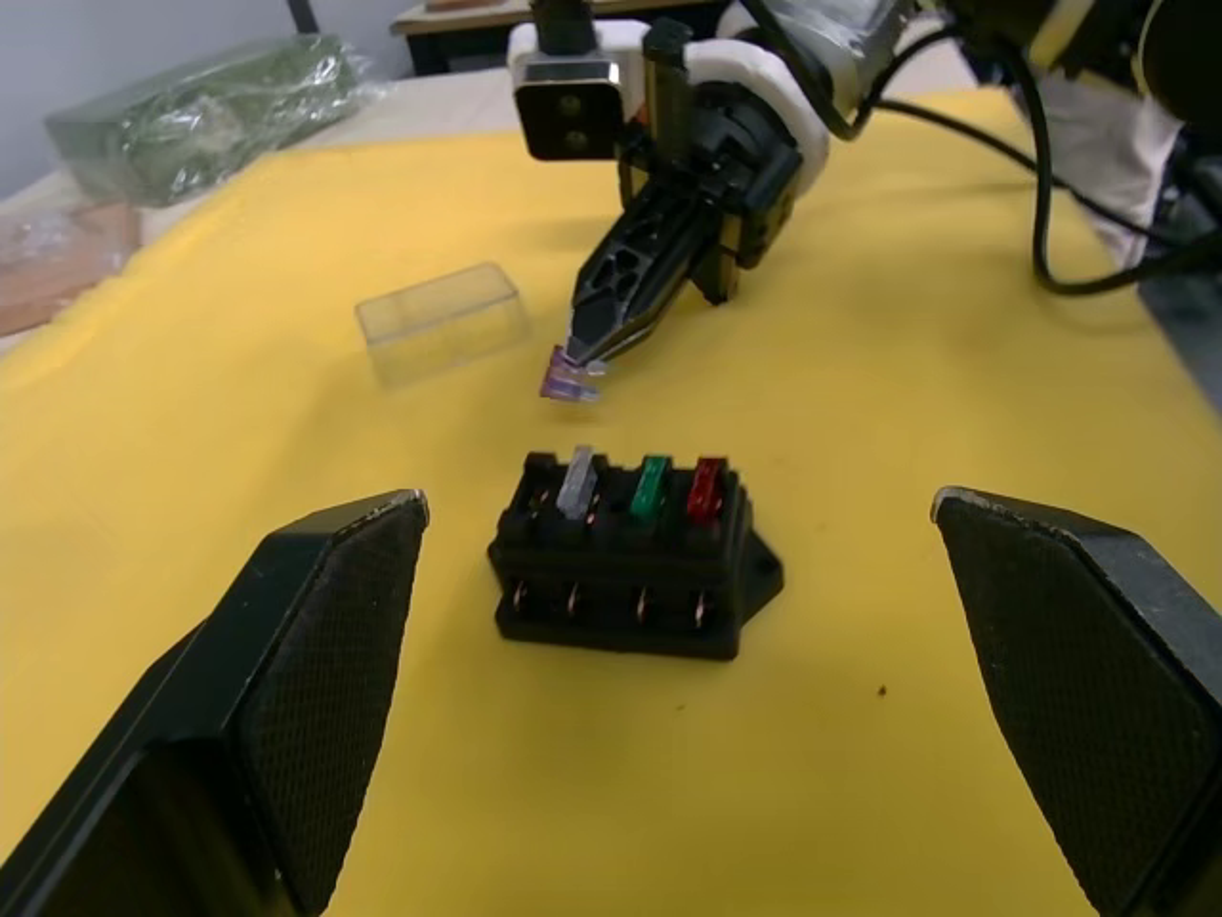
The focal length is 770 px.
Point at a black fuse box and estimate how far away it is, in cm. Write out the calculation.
Position in the image: (646, 564)
Endpoints: (496, 540), (779, 564)
Size in the image = sqrt((779 - 496)^2 + (564 - 540)^2) = 284 px
True size: about 7.3 cm
Distance from the camera = focal length * true size / size in the image = 770 * 7.3 / 284 = 19.8 cm
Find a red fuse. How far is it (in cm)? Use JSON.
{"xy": [707, 486], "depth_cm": 18.6}
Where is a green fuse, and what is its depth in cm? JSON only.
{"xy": [646, 501], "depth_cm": 18.8}
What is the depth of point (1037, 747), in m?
0.079
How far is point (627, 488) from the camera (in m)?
0.197
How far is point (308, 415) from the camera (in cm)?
30.6
